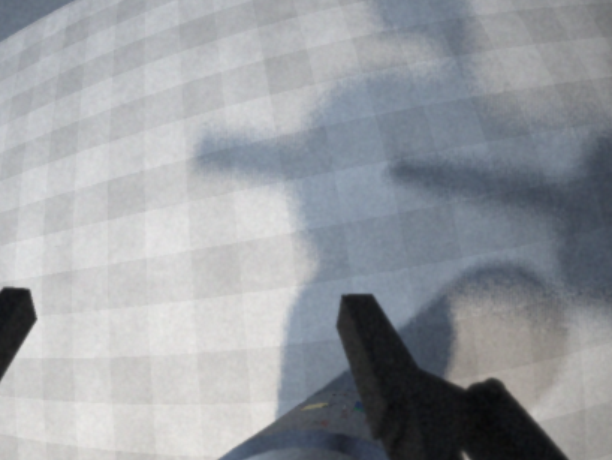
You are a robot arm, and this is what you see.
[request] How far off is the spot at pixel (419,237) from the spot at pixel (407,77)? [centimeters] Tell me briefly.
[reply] I get 9.6 cm.
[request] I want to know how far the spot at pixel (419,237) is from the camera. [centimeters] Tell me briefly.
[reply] The depth is 21.8 cm.
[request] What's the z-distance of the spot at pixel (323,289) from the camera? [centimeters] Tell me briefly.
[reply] Somewhere near 22.0 cm.
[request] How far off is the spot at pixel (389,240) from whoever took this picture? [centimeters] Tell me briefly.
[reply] Its depth is about 22.1 cm.
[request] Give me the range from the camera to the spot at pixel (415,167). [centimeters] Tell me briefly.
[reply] Approximately 22.8 cm.
